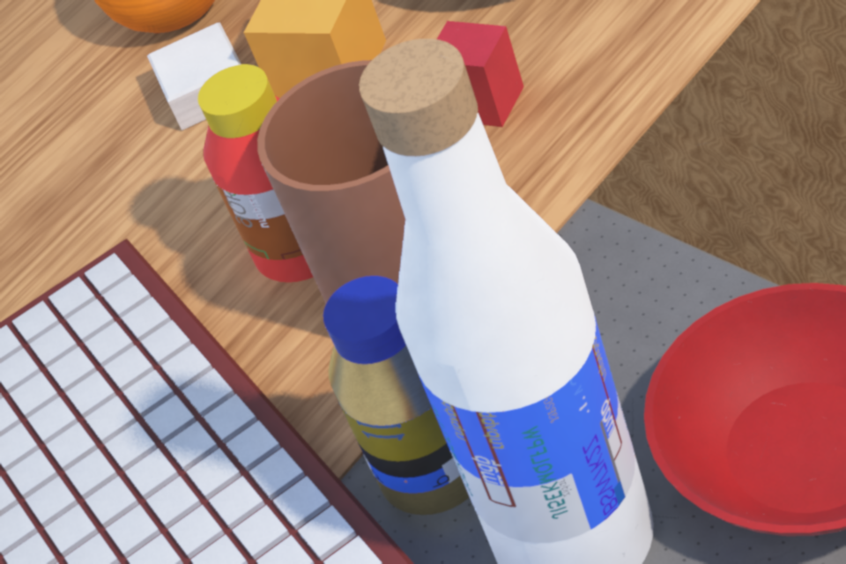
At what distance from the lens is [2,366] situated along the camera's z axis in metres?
0.769

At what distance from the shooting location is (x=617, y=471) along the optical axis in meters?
0.604

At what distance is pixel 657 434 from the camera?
0.642 m

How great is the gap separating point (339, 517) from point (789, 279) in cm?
82.4

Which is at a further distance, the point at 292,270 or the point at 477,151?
the point at 292,270

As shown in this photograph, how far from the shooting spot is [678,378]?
663mm

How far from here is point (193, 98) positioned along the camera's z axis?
858 millimetres

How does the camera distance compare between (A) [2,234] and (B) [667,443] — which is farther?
(A) [2,234]

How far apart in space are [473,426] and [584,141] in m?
0.256

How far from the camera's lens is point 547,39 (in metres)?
0.845

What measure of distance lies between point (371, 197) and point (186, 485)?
13.6 centimetres

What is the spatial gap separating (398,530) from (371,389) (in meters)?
0.076

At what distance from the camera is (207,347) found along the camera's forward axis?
0.748 m

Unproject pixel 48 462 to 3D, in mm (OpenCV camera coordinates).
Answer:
(-153, 73, 725)

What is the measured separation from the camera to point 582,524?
606 mm

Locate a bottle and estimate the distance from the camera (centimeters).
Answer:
[502,330], 53.5 centimeters

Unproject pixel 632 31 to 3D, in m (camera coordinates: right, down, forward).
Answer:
(0.098, -0.117, 0.833)

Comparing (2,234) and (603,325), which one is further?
(2,234)
